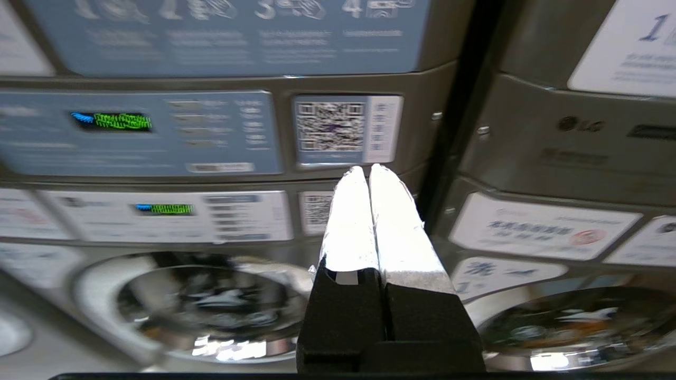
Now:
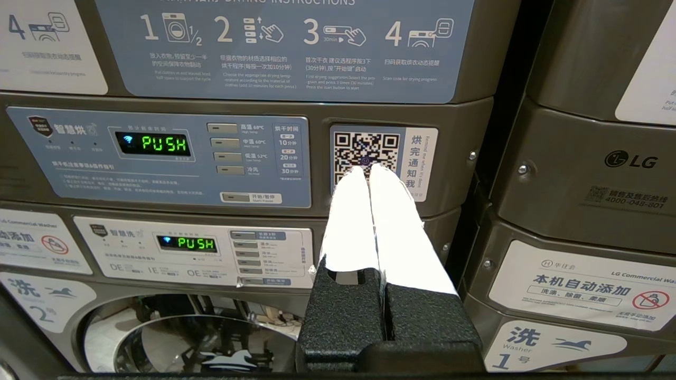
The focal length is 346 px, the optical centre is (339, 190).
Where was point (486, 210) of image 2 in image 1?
[449, 163]
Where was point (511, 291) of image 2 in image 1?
[470, 234]
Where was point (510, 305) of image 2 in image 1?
[470, 245]
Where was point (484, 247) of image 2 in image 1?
[446, 197]
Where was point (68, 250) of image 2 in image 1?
[44, 221]
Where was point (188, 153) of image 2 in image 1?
[150, 130]
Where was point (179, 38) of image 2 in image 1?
[123, 17]
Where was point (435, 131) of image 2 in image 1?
[399, 98]
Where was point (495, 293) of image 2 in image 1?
[456, 236]
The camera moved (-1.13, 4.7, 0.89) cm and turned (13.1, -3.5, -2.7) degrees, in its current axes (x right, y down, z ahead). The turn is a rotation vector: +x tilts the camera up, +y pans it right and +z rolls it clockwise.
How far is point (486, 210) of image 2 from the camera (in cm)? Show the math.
Match in image 1: (449, 163)
Lens distortion: small
With the camera's turn undone = (449, 163) rotated by (-13.1, 3.5, 2.7) degrees = (473, 249)
Disparity in y = 249 - 210 = 39 px
Pixels from centre = 249 - 190 = 59 px
Depth = (focal length × move down - pixels from centre × move ahead) / disparity = (346 × 4.7 - 59 × 0.89) / 39 = (1626.2 - 52.51) / 39 = 1573.69 / 39 = 40.4 cm
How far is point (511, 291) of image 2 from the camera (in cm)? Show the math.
Match in image 1: (470, 234)
Lens distortion: small
With the camera's turn undone = (470, 234) rotated by (-13.1, 3.5, 2.7) degrees = (499, 328)
Disparity in y = 328 - 291 = 37 px
Pixels from centre = 328 - 190 = 138 px
Depth = (focal length × move down - pixels from centre × move ahead) / disparity = (346 × 4.7 - 138 × 0.89) / 37 = (1626.2 - 122.82) / 37 = 1503.38 / 37 = 40.6 cm
